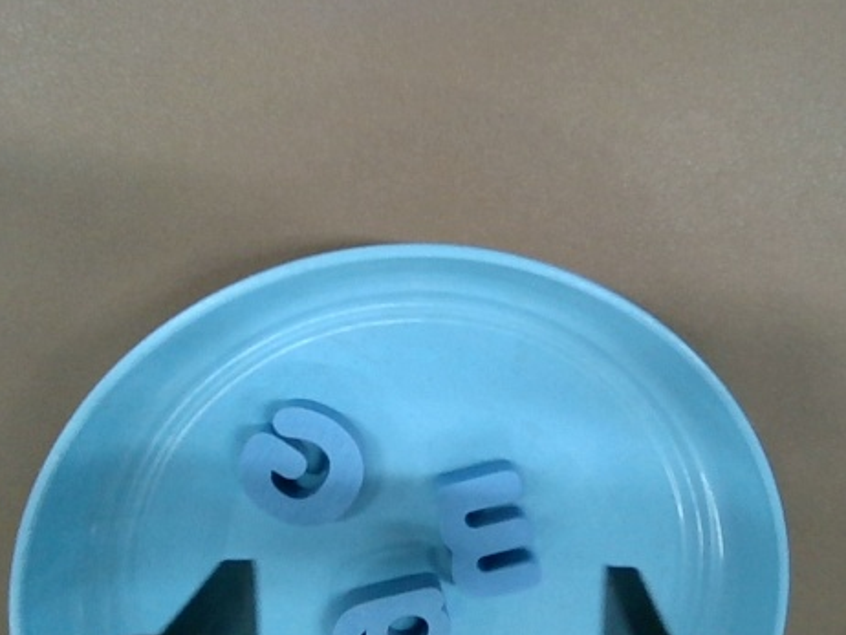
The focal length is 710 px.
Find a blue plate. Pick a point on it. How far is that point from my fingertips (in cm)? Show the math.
Where the fingertips would meet: pixel (429, 608), depth ~ 16.4 cm
Blue plate: pixel (458, 359), depth ~ 18.4 cm
Ahead = object depth - fingertip depth = 18.4 - 16.4 = 2.0 cm
Right of the fingertips ~ 0.6 cm
Down from the fingertips ~ -5.7 cm
Total distance = sqrt(ahead**2 + right**2 + down**2) = sqrt(2.0**2 + 0.6**2 + (-5.7)**2) = 6.1 cm
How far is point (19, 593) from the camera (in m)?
0.17
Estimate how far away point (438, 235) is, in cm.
18.5
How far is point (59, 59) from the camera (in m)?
0.17
